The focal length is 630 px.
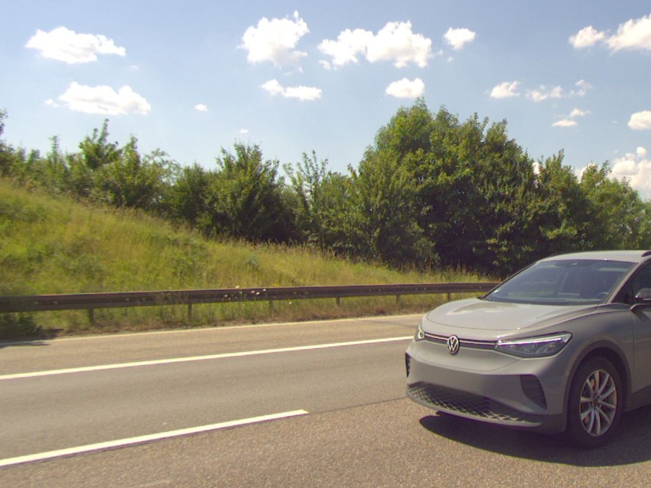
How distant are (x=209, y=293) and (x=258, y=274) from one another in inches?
180

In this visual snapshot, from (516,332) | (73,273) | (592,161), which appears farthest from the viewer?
(592,161)

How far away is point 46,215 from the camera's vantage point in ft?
63.0

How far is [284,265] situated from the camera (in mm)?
20417

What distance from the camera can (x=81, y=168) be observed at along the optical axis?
27699 millimetres

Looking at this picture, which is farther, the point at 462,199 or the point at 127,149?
the point at 462,199

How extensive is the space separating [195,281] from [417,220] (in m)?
14.9

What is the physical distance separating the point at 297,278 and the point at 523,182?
14372mm

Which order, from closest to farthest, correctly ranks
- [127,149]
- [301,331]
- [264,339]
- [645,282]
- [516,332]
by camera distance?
[516,332] < [645,282] < [264,339] < [301,331] < [127,149]

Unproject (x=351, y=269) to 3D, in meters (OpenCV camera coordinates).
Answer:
(0.92, 0.84, 21.35)

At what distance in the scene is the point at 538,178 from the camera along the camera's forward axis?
98.0ft

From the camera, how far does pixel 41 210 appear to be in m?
19.3

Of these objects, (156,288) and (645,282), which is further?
(156,288)

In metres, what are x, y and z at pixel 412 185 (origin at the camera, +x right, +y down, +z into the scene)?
(3.87, -2.52, 27.49)

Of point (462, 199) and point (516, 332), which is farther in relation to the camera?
point (462, 199)

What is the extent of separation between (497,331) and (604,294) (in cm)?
106

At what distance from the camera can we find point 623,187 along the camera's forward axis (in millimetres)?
33291

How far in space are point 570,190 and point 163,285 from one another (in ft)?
63.8

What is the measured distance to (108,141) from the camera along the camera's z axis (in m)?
31.2

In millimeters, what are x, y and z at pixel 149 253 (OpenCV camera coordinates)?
(-4906, 254, 18790)

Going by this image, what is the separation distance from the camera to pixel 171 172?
102 ft

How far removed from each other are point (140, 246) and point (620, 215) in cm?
2353

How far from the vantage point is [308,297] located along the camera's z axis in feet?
53.1
